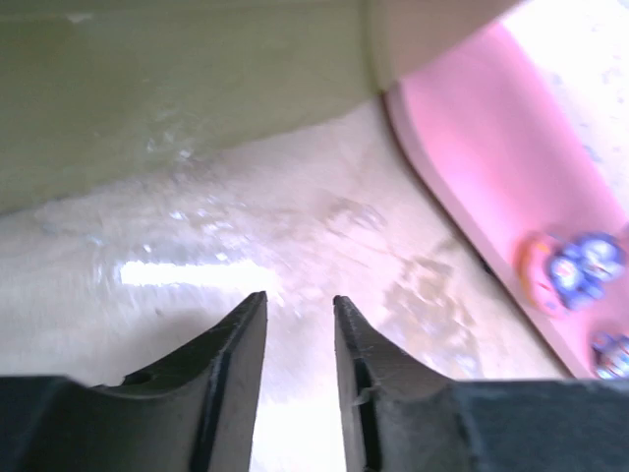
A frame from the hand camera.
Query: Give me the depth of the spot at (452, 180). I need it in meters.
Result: Around 0.258 meters.
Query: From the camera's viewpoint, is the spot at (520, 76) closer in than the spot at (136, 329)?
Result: no
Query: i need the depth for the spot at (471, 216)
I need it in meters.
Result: Its depth is about 0.263 meters.
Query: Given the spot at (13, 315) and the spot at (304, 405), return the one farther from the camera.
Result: Farther: the spot at (304, 405)
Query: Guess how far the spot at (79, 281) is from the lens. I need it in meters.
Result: Around 0.166 meters.
